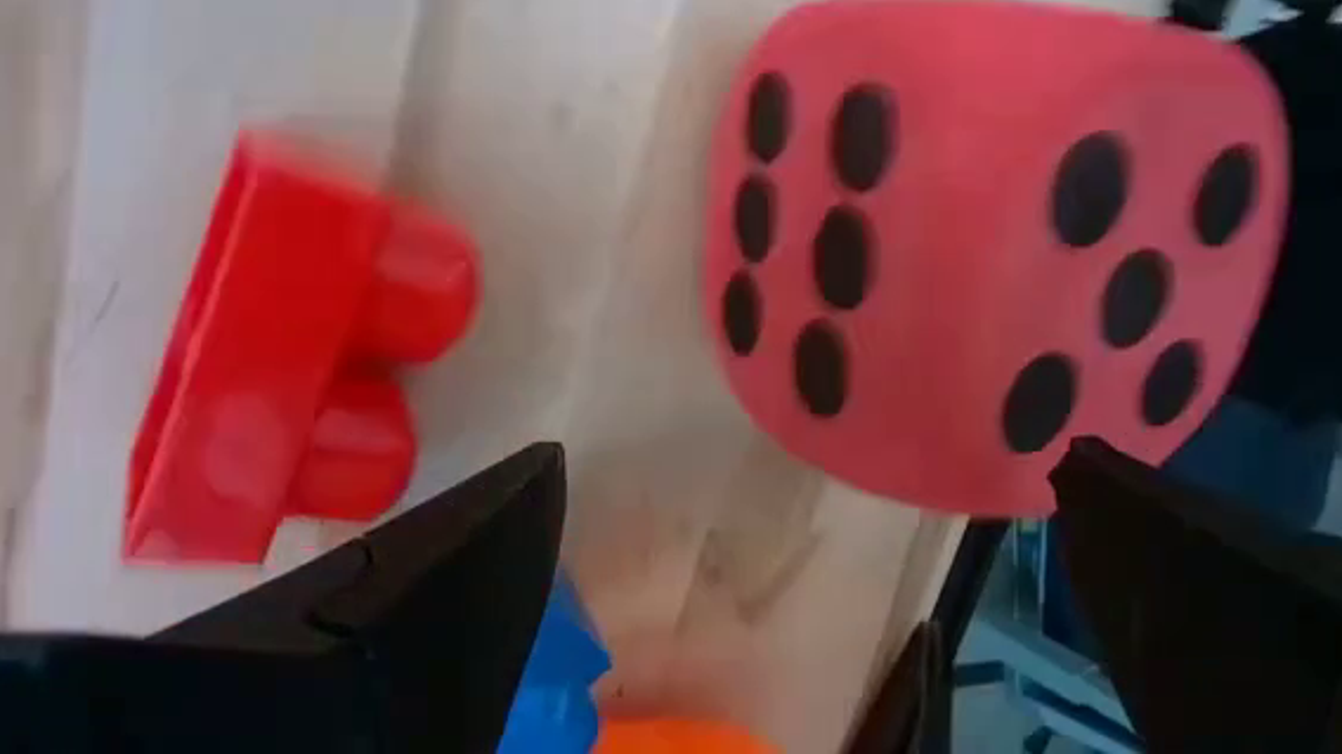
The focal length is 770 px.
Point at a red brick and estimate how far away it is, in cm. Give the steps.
Position in the image: (284, 353)
Edges: (243, 562), (368, 183)
Size in the image = sqrt((368 - 243)^2 + (562 - 183)^2) = 399 px
Physical size ≈ 6.2 cm
Depth = focal length * physical size / size in the image = 770 * 6.2 / 399 = 12.0 cm
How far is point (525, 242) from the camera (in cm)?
15.3
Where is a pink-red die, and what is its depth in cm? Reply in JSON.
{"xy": [991, 258], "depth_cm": 10.5}
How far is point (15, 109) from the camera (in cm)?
11.2
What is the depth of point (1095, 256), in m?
0.11
